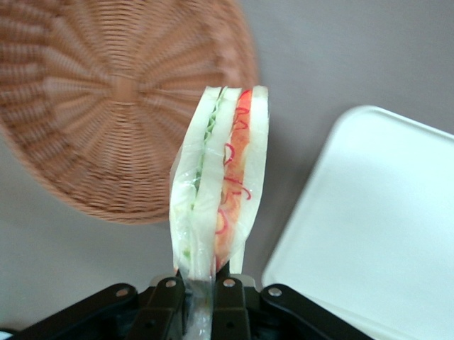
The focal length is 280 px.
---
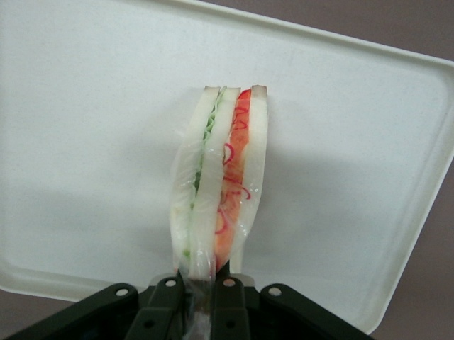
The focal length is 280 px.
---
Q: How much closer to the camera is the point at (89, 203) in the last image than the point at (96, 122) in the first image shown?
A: 8.8 centimeters
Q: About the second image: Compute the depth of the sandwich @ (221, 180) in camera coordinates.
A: 15.0 centimeters
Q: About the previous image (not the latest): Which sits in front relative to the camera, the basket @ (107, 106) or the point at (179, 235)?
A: the point at (179, 235)
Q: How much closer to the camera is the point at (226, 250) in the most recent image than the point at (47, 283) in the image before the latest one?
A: 30.0 centimeters
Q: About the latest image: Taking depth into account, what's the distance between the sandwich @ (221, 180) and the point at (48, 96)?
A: 16.5 centimeters
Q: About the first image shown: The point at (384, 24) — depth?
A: 26.5 centimeters
